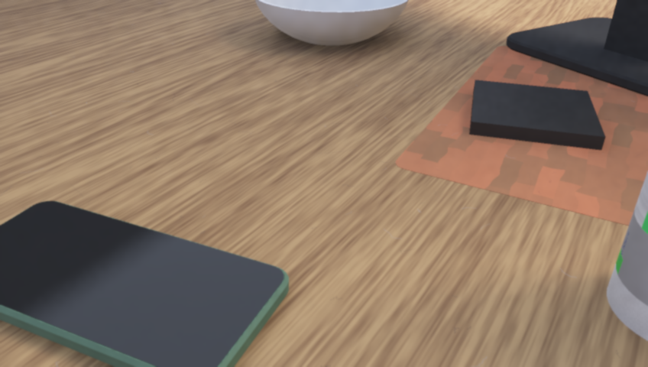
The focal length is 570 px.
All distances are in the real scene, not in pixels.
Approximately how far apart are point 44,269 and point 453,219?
7.78 inches

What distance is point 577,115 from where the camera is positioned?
0.394m

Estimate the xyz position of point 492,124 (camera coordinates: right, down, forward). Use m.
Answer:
(0.113, -0.040, 0.380)

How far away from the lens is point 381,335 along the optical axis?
0.743 ft

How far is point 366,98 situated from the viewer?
443mm

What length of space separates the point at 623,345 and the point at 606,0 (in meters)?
0.666

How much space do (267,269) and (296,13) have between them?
325 millimetres

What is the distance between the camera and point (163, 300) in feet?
0.755

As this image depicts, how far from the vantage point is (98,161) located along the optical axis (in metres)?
0.348

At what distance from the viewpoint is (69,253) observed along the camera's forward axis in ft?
0.839

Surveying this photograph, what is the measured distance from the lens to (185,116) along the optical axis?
0.408m

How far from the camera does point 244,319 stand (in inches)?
8.72

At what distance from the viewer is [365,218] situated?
0.979 ft

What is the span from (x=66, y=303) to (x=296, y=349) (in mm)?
94

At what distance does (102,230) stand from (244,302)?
0.291 ft

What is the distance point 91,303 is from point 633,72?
0.453 m

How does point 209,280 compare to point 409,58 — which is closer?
point 209,280

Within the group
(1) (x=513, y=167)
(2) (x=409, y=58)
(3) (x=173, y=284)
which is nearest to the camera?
(3) (x=173, y=284)

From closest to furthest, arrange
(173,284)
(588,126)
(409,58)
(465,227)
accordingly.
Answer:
(173,284)
(465,227)
(588,126)
(409,58)

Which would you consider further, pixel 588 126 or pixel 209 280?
pixel 588 126

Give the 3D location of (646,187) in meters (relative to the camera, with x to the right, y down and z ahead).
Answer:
(0.124, 0.002, 0.218)

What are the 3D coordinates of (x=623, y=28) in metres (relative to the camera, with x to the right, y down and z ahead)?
(0.270, -0.139, 0.510)
